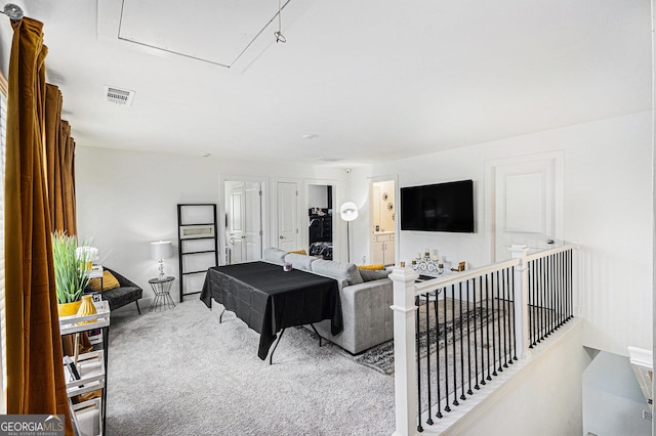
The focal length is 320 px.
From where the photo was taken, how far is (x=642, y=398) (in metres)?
4.62

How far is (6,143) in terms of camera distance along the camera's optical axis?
1265 millimetres

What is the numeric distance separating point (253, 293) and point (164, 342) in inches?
51.8

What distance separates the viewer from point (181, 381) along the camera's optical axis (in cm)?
266

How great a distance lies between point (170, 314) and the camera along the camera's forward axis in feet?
14.6

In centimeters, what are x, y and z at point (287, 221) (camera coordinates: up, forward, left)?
(-7, 635, 81)

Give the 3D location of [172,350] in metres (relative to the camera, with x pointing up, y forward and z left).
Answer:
(-1.35, 3.25, 1.58)

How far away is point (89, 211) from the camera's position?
447 cm

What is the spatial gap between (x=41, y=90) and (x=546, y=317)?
451 cm

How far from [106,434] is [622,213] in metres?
4.98

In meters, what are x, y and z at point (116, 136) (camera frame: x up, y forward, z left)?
(1.00, 3.90, 2.59)

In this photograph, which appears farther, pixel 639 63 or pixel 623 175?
pixel 623 175

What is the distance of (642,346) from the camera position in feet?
11.0

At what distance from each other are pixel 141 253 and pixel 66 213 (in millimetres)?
2022

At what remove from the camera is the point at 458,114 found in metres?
3.15

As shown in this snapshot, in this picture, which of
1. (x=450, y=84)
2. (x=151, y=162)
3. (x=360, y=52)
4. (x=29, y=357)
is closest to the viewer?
(x=29, y=357)

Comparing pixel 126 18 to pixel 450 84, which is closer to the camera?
pixel 126 18

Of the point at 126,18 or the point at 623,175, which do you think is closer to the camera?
the point at 126,18

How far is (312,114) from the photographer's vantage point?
10.2ft

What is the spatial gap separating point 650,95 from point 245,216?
19.1 feet

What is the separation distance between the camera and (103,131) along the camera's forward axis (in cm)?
365

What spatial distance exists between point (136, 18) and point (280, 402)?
99.0 inches

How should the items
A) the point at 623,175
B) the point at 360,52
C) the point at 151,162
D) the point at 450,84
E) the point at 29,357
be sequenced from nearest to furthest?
the point at 29,357, the point at 360,52, the point at 450,84, the point at 623,175, the point at 151,162
